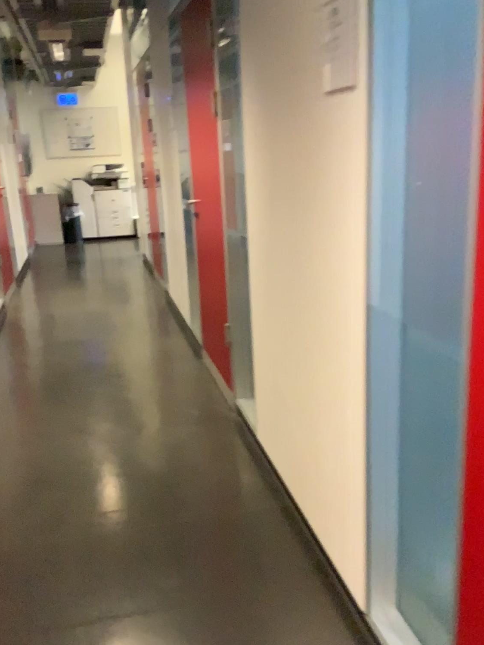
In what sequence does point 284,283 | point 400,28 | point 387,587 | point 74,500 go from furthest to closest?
point 74,500, point 284,283, point 387,587, point 400,28

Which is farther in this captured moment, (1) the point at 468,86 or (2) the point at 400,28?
(2) the point at 400,28

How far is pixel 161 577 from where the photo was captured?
2247 mm

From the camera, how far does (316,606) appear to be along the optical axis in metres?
2.09

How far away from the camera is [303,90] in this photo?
6.42ft

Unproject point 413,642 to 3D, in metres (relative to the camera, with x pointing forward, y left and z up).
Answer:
(1.77, -0.45, -0.83)

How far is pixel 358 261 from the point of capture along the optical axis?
1737mm

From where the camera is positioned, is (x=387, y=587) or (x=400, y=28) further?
(x=387, y=587)

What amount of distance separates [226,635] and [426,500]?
29.6 inches

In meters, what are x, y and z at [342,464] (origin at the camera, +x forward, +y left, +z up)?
(1.94, -0.29, -0.41)

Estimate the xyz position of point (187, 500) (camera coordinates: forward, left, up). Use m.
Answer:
(2.74, 0.22, -0.72)

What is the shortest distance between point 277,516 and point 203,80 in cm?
221

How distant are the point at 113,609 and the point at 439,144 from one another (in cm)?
164

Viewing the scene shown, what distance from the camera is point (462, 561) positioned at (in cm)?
128

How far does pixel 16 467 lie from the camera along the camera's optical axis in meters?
3.09

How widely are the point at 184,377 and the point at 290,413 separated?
1.83 m

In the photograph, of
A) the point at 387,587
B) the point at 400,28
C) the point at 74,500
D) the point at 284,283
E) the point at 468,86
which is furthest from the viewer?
the point at 74,500

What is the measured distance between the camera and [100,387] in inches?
161

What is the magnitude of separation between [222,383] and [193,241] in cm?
95

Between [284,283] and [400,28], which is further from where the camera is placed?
[284,283]

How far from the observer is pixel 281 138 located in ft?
7.35

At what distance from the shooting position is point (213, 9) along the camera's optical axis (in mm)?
3164

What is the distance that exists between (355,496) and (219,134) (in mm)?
2022
